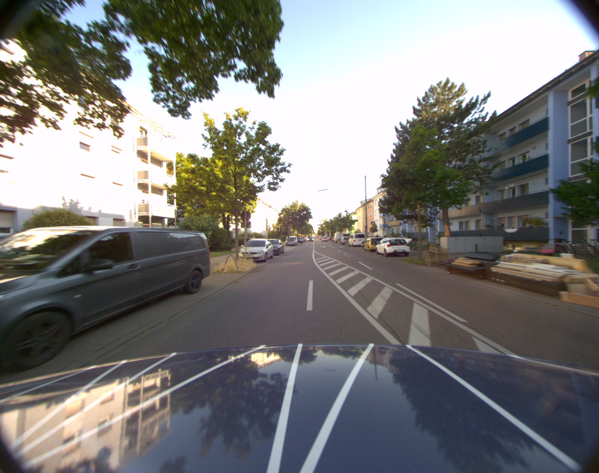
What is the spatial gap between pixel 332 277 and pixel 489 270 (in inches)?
208

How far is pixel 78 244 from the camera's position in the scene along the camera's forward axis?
3468 millimetres

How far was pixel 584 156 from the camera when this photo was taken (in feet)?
49.9

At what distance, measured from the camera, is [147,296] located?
435 cm

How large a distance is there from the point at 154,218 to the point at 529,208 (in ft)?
108

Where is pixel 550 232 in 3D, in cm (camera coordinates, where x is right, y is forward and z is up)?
(1855, 1561, 46)

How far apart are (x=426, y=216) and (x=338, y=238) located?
3039cm

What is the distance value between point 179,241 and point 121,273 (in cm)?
188

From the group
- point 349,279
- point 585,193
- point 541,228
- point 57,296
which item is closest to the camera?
point 57,296

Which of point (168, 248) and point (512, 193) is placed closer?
point (168, 248)

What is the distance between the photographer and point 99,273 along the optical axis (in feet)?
10.7

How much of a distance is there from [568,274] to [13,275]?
11.3 m

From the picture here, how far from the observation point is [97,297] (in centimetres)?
338

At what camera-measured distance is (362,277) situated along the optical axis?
8.37m

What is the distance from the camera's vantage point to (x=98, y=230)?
11958 millimetres

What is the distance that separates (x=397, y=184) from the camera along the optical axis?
41.3 feet

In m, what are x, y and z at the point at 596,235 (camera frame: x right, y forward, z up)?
(18.24, 12.97, 0.21)

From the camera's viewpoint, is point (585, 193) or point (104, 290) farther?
point (585, 193)

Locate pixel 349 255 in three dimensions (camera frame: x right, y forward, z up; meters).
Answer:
(4.16, 17.90, -1.43)

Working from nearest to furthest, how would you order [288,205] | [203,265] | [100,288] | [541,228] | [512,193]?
1. [100,288]
2. [203,265]
3. [541,228]
4. [512,193]
5. [288,205]

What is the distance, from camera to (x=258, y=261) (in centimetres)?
1275

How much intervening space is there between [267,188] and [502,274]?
999cm
